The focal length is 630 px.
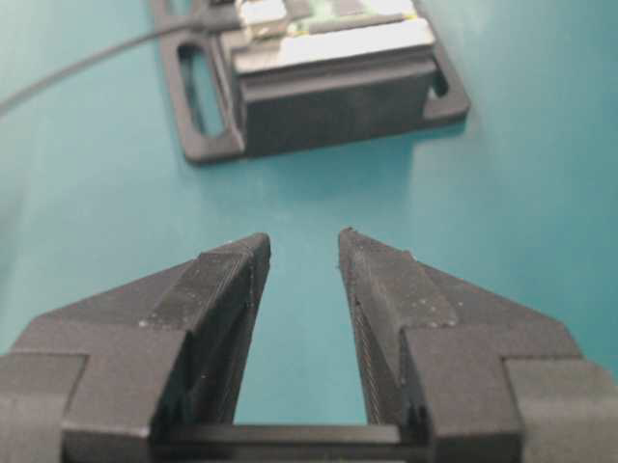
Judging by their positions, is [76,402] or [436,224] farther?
[436,224]

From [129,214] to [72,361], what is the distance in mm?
245

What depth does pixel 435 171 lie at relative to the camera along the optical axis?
33.0 centimetres

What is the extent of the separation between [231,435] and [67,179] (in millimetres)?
274

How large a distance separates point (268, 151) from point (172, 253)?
75mm

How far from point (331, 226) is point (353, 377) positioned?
0.261 ft

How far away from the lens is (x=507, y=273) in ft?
0.958

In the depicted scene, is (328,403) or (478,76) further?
(478,76)

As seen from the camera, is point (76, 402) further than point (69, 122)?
No

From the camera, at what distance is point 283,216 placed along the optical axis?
1.035 feet

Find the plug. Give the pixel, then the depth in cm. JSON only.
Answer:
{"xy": [218, 16], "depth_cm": 31.3}

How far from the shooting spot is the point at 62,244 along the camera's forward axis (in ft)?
0.994

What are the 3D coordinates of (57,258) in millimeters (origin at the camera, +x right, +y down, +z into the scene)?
(-118, 9, 299)

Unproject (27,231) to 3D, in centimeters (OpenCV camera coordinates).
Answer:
(-13.5, -0.4, 30.6)

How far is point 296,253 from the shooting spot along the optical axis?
11.91 inches

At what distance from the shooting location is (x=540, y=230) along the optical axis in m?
0.306

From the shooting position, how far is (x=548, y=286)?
11.29 inches

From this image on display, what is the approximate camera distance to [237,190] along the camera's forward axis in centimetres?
32.4
